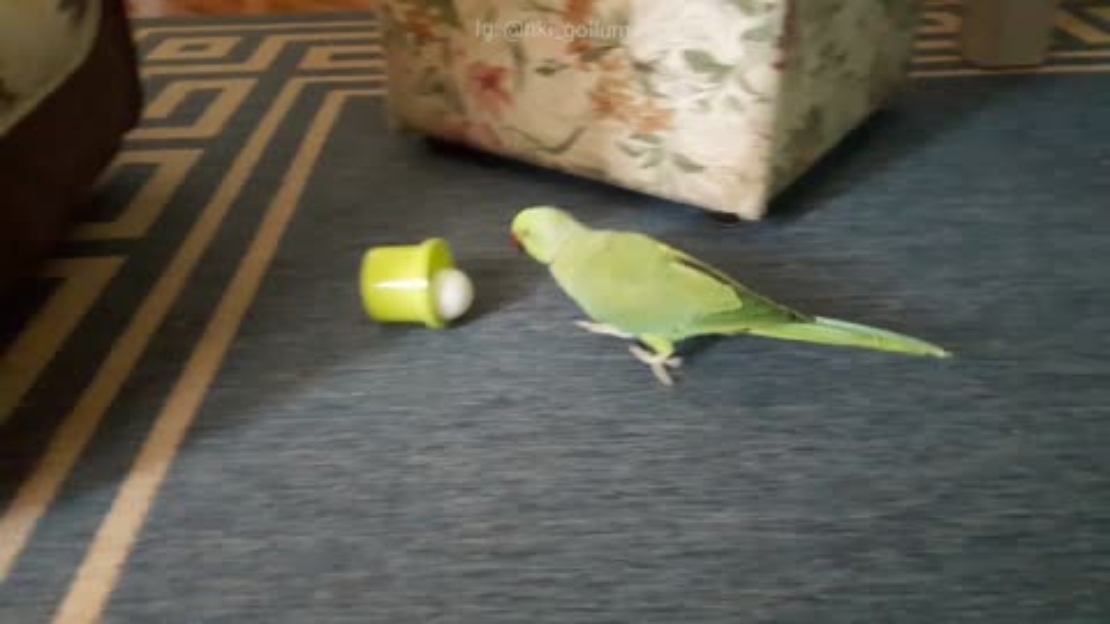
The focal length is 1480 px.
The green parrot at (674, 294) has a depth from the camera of 114.8 centimeters.
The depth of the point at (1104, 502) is 104.8 centimeters.
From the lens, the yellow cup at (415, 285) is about 123.5 centimeters away.
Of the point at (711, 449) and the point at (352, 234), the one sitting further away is the point at (352, 234).
